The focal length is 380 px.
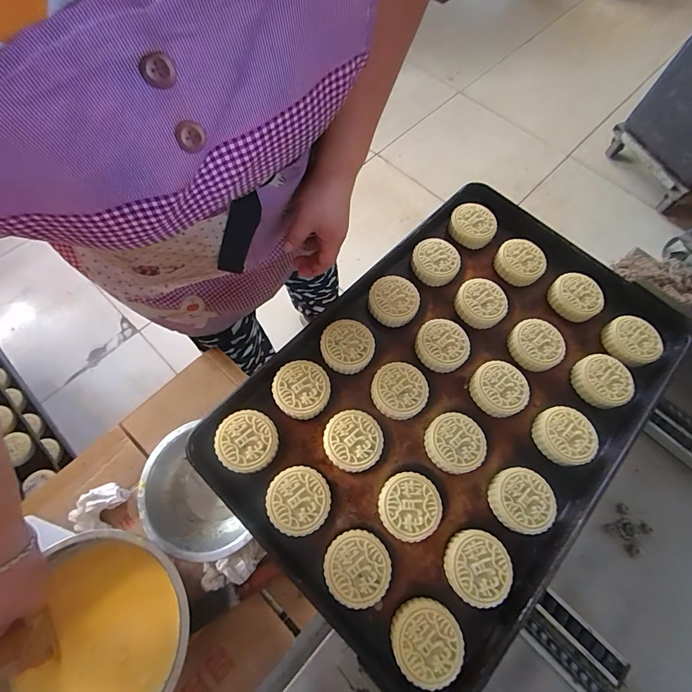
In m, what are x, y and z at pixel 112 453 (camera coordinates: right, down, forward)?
(-0.371, 0.170, 0.598)

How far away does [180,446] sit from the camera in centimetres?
57.2

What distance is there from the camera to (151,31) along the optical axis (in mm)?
171

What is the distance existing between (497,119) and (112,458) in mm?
2045

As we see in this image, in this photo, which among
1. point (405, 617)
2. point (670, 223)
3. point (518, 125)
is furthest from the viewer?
point (518, 125)

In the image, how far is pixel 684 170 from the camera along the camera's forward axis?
139.1 centimetres

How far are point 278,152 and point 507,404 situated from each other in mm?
392

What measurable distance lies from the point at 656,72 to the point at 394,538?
8.789 feet

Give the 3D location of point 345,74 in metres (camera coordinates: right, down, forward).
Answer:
(0.000, -0.180, 0.250)

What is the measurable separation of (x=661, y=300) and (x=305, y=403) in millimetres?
541

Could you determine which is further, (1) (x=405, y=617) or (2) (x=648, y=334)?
(2) (x=648, y=334)

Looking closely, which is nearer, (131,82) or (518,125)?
(131,82)

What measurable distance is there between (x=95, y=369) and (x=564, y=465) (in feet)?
4.357

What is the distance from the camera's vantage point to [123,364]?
4.042ft

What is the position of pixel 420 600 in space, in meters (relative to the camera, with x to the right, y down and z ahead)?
(0.079, 0.270, 0.400)

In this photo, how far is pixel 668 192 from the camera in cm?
145.3

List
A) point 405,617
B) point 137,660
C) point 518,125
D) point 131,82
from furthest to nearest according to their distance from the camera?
point 518,125 → point 137,660 → point 405,617 → point 131,82

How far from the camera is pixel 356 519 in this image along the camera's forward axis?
1.451 ft

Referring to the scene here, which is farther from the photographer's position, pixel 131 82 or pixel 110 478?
pixel 110 478

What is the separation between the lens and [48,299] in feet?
4.150

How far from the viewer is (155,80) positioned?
0.186m

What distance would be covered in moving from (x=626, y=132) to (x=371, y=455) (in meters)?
1.829

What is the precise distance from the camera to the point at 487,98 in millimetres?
1886
